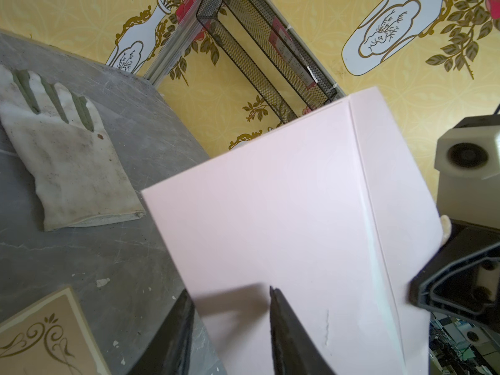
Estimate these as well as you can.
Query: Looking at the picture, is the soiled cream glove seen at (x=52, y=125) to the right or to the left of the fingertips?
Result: Left.
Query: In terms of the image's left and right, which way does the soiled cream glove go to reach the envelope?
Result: Right.
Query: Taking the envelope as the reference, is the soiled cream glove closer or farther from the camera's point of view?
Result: Farther.
